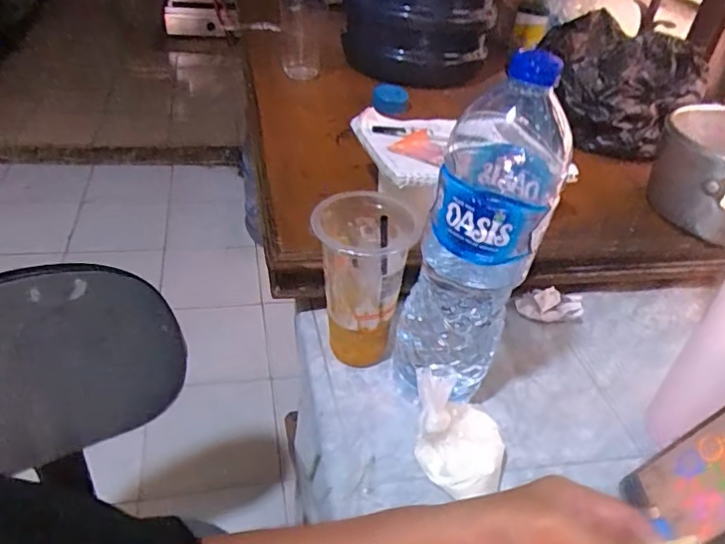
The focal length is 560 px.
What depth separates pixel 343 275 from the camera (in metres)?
0.473

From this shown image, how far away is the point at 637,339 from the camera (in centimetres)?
63.4

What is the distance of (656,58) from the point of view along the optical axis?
0.804 metres

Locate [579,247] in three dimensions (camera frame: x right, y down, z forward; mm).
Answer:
(241, -27, 627)

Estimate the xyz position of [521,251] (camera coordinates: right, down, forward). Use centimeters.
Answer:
(11.4, -1.5, 40.5)

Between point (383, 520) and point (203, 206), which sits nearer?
point (383, 520)

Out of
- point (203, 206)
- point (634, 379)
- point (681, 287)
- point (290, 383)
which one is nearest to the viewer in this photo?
point (634, 379)

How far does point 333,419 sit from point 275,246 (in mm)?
174

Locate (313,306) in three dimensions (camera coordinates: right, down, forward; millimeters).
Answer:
(-54, 38, 618)

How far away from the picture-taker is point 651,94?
2.605 feet

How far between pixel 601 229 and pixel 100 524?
569 millimetres

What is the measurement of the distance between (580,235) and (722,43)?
0.464 m

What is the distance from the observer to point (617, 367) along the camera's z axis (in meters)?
0.596

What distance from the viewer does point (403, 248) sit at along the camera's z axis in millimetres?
472

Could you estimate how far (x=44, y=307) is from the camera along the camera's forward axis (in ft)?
2.075

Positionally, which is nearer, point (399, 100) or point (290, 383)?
point (399, 100)

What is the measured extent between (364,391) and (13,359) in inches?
16.26

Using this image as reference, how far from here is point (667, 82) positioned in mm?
797

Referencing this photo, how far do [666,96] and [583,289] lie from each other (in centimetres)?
33.8

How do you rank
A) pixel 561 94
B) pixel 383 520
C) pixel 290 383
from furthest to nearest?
pixel 290 383 → pixel 561 94 → pixel 383 520

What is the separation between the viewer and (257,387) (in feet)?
5.034

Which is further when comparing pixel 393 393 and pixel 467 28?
pixel 467 28

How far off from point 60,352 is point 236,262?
1375 mm
